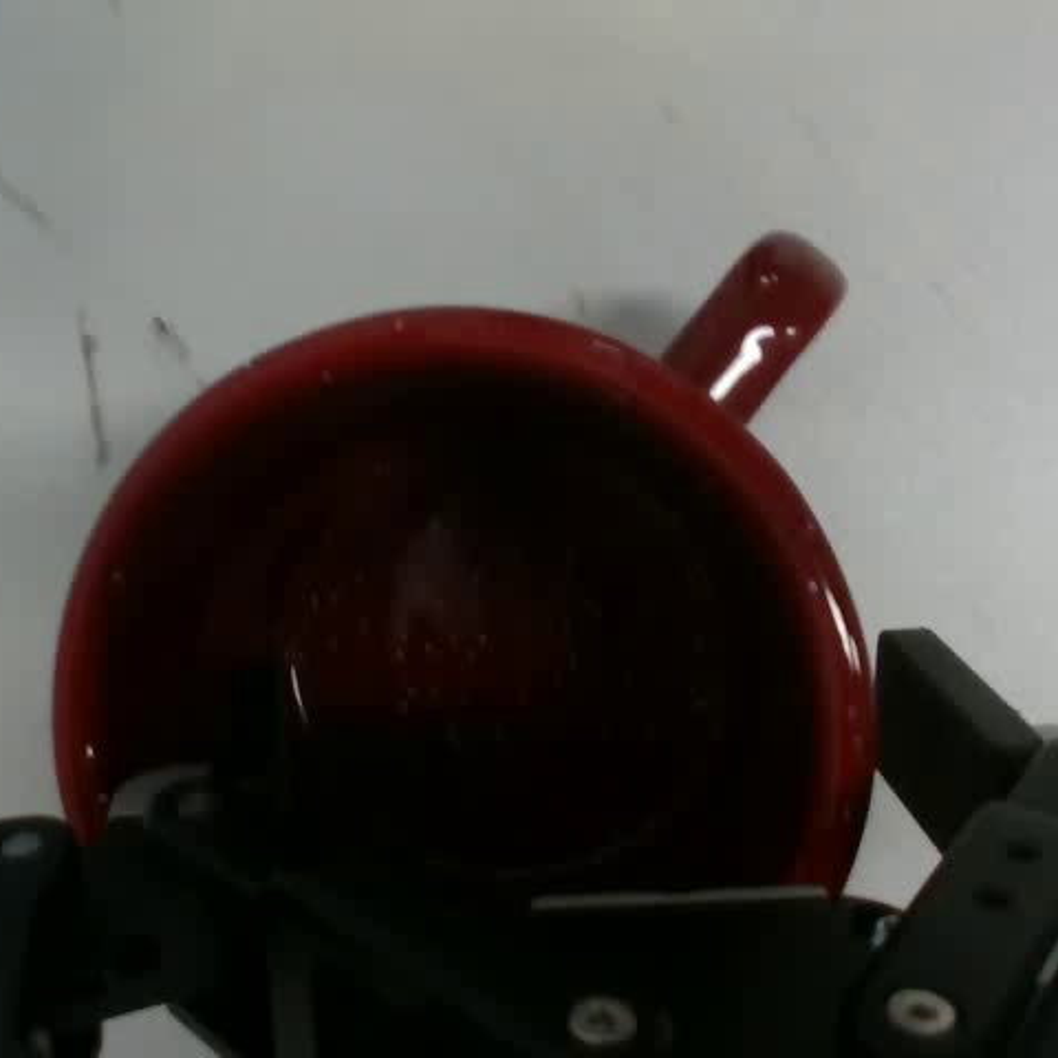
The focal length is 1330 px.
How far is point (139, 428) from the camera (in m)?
0.254
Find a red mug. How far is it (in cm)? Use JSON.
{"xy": [547, 607], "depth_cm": 22.6}
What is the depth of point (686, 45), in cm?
23.5
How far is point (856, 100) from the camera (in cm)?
23.0
